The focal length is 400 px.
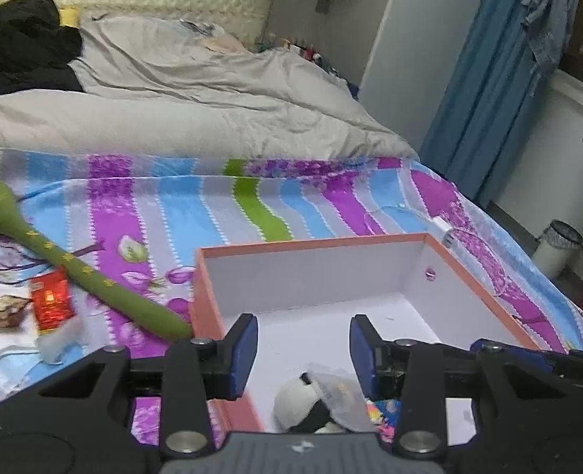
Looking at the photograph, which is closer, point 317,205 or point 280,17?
point 317,205

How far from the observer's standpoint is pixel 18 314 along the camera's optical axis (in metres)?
0.388

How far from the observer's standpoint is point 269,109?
3.148ft

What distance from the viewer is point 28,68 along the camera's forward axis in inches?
30.67

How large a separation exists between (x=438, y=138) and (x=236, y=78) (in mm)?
1869

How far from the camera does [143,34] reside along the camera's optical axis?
0.992m

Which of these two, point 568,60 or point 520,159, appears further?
point 520,159

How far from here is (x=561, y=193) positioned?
194.8 centimetres

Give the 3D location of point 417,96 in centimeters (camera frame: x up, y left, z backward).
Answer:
(86.5, -76.9, -225.0)

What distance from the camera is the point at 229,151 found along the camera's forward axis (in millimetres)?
763

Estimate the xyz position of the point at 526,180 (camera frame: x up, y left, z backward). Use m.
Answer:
(0.351, -1.460, -2.155)

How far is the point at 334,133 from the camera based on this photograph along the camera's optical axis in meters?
0.943

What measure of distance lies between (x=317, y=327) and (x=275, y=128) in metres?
0.542

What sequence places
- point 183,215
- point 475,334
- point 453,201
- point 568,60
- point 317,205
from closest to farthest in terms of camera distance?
point 475,334, point 183,215, point 317,205, point 453,201, point 568,60

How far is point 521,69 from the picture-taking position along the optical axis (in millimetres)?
1900

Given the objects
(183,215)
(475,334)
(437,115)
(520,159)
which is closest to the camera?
(475,334)

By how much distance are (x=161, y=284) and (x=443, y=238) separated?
1.791 ft

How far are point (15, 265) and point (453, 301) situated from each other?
0.624 m

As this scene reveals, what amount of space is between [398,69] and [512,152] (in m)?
0.863

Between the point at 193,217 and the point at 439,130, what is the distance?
224.5 centimetres

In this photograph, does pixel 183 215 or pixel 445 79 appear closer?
pixel 183 215

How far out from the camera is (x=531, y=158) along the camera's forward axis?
2095 millimetres

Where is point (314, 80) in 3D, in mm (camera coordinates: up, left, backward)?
(514, -72, -1241)
